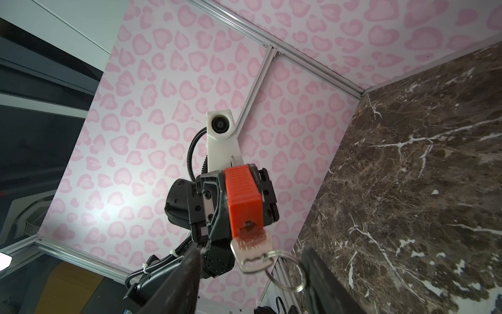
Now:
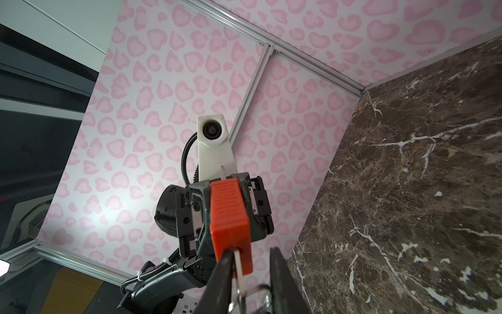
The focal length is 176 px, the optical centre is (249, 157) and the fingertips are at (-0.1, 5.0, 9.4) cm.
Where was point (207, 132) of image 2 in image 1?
[216, 126]
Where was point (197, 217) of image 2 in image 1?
[209, 204]
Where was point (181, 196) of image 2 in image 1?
[192, 186]
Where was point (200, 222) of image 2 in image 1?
[211, 208]
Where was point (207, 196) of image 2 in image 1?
[222, 179]
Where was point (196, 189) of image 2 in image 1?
[208, 177]
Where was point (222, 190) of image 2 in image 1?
[236, 174]
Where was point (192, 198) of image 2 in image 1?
[204, 187]
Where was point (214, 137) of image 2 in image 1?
[222, 131]
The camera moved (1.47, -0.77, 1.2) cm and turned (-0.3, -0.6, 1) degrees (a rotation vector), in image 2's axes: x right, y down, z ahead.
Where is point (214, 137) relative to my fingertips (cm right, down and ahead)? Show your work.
In image 1: (222, 131)
Lens distortion: small
Without the rotation = (222, 131) rotated by (0.3, 0.6, -1) degrees = (223, 131)
Parallax in x = 223 - 214 = 9 px, too small to triangulate
Depth by eye ≈ 20.6 cm
Right of the camera = (x - centre x) × depth / focal length = (214 - 249) × 20.6 / 176 = -4.1 cm
Down from the camera = (y - centre y) × depth / focal length = (137 - 157) × 20.6 / 176 = -2.3 cm
From the fingertips = (right, down, depth) - fingertips = (-4.1, -2.3, 20.6) - (-0.1, 5.0, 9.4) = (-4.0, -7.3, 11.2) cm
Is that point where the fingertips would close? no
